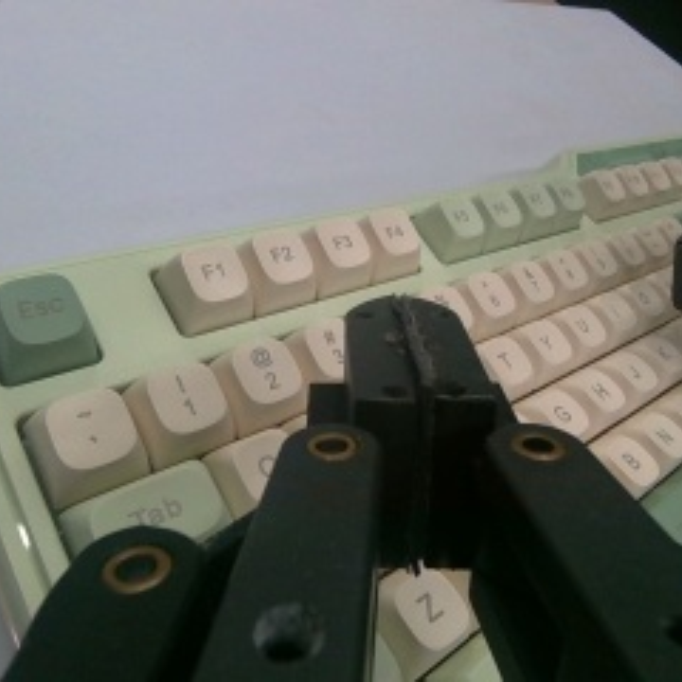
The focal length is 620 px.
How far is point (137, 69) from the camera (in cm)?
25.0
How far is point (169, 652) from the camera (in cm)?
4.8
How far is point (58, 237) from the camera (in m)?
0.183
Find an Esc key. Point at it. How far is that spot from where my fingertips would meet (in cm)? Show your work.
Where the fingertips would meet: pixel (387, 352), depth: about 11.2 cm
Esc key: pixel (35, 325), depth: about 11.7 cm
Ahead = object depth - fingertip depth = 11.7 - 11.2 = 0.5 cm
Right of the fingertips: about -6.6 cm
Down from the fingertips: about -0.5 cm
Total distance = sqrt(ahead^2 + right^2 + down^2) = sqrt(0.5^2 + (-6.6)^2 + (-0.5)^2) = 6.6 cm
